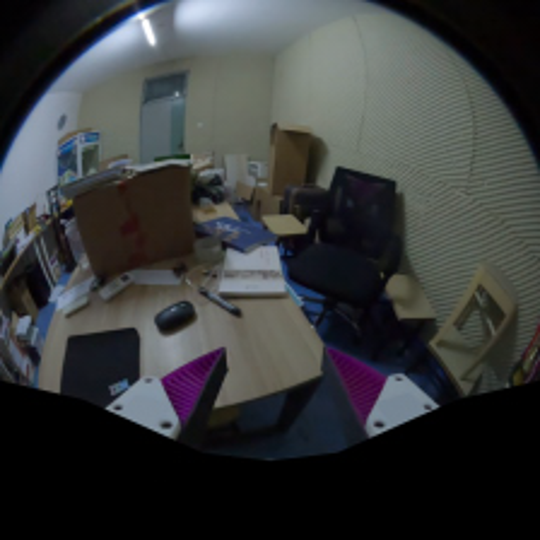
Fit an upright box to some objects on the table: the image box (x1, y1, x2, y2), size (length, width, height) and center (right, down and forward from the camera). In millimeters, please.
black computer mouse: [154, 301, 195, 333], [96, 36, 34], [-220, 110, 445] mm

